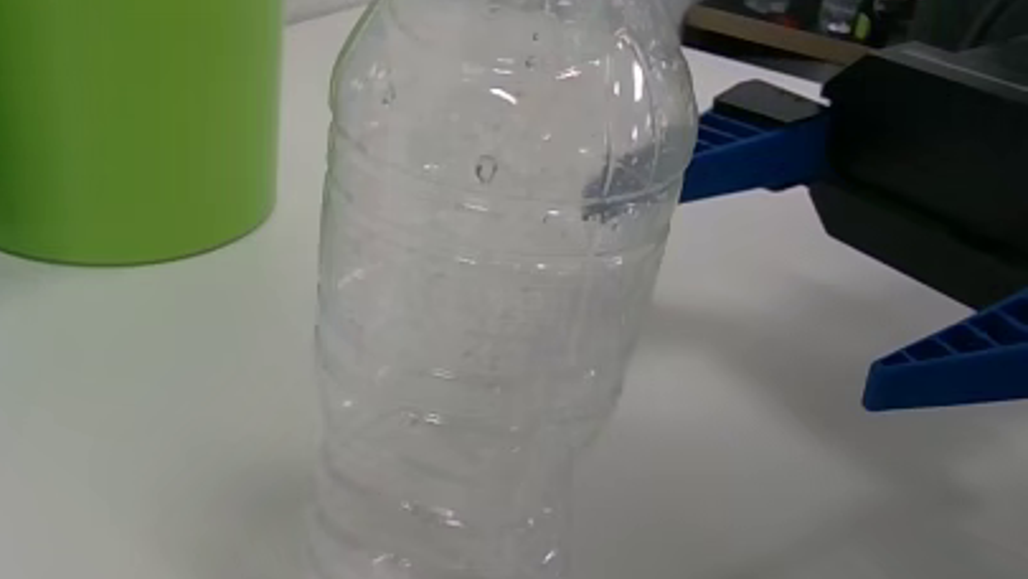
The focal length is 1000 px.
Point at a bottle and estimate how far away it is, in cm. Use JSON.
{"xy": [508, 153], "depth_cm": 15.6}
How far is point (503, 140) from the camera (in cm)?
15.5
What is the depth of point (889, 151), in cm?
31.9
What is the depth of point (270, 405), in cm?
35.2
